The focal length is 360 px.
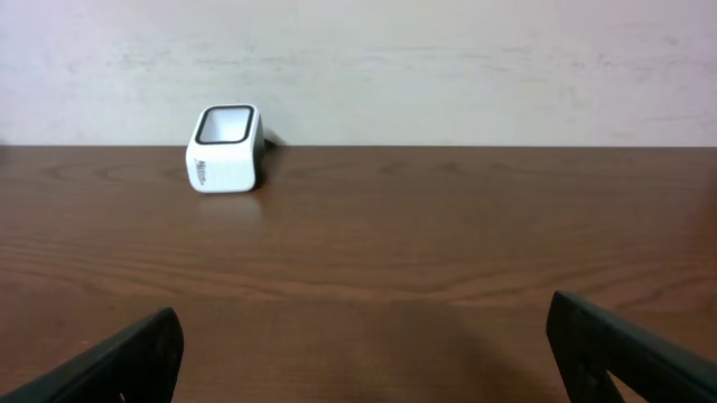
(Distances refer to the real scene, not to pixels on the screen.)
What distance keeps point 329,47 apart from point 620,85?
17.12 inches

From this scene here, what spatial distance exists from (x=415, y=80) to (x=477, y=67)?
0.09 m

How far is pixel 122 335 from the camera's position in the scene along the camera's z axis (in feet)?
0.25

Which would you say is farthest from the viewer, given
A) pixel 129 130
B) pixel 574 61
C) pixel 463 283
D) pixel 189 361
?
pixel 129 130

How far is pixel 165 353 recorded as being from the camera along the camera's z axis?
0.09 meters

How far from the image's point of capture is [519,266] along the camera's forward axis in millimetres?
353

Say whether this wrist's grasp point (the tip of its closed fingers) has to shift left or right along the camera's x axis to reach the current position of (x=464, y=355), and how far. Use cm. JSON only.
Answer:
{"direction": "right", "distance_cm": 8.2}

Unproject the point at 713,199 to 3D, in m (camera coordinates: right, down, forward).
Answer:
(0.445, 0.000, 0.449)

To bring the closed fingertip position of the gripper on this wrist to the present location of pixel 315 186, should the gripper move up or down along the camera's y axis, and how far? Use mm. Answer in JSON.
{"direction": "up", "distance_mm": 54}

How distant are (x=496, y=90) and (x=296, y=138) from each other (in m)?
0.33

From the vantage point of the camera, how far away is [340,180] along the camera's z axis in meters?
0.51

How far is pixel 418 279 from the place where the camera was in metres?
0.34

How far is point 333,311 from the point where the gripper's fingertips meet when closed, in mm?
227

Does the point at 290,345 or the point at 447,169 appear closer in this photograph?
the point at 290,345

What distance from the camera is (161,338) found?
0.286 feet

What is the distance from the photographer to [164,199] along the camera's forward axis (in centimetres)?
48.1

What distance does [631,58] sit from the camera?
0.52 meters

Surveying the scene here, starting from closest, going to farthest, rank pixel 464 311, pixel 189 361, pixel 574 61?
pixel 189 361 → pixel 464 311 → pixel 574 61

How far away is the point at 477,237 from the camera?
0.39 meters

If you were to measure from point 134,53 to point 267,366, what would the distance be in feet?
1.77

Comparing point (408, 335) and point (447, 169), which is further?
point (447, 169)

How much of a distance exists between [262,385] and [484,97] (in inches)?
19.50

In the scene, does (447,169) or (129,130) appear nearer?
(447,169)

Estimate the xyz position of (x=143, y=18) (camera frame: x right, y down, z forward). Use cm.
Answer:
(-31.5, -27.1, 53.7)

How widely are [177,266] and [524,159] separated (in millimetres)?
497

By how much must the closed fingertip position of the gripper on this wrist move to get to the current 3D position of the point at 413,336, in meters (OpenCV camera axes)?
(0.047, 0.073, 0.193)

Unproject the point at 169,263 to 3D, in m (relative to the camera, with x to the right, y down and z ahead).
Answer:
(-0.190, 0.065, 0.371)
